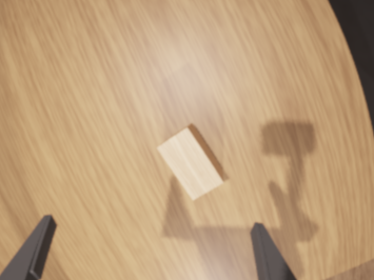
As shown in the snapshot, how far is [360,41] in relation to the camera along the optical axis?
573 mm

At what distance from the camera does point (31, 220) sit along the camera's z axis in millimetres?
400

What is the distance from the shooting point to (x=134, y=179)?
1.182ft

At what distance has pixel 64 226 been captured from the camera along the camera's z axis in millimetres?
392

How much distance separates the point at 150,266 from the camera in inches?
15.12

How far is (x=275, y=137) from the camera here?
1.073 feet

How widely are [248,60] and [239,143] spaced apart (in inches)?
4.35

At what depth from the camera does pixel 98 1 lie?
12.70 inches

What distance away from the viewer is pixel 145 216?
0.368 metres

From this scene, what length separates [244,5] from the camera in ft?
0.995

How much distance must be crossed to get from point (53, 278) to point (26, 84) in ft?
1.265

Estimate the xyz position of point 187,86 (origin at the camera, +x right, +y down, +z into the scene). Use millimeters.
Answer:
(0, -70, 331)

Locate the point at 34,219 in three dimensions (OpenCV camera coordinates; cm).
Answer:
(-28.5, 13.8, 39.9)

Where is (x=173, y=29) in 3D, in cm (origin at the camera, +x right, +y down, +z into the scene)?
(-1.7, -14.7, 32.0)
